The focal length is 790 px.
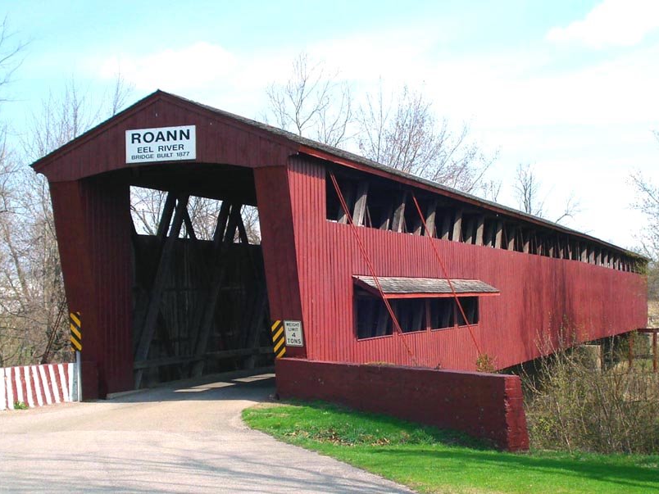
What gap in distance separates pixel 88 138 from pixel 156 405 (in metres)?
5.31

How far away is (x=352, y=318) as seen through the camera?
15951 mm

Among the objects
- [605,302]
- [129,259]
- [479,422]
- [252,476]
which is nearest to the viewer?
[252,476]

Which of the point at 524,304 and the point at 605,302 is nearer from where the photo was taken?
the point at 524,304

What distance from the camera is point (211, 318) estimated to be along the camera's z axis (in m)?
19.5

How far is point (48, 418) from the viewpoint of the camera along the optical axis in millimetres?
12870

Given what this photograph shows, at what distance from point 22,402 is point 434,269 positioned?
424 inches

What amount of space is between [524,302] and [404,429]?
17104 mm

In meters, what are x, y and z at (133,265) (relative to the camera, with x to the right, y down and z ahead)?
(-4.27, 0.41, 17.12)

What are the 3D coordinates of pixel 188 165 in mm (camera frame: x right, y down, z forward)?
(-2793, -1629, 15633)

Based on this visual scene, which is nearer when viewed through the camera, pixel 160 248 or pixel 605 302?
pixel 160 248

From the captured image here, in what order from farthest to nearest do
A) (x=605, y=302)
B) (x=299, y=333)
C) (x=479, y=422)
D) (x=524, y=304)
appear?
(x=605, y=302)
(x=524, y=304)
(x=299, y=333)
(x=479, y=422)

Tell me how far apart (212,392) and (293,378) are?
2797 mm

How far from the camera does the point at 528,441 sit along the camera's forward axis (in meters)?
10.9

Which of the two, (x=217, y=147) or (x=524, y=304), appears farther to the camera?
(x=524, y=304)

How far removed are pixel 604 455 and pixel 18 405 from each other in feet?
32.4

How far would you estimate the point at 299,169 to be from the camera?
46.7 ft

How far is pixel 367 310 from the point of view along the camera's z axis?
1803cm

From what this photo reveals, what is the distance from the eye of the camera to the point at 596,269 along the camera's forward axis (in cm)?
3818

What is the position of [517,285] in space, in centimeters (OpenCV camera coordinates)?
(647, 133, 2699)

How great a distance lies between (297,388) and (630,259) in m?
41.2

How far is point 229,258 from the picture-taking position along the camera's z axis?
68.9 feet

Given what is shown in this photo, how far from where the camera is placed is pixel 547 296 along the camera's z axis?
29.9 metres
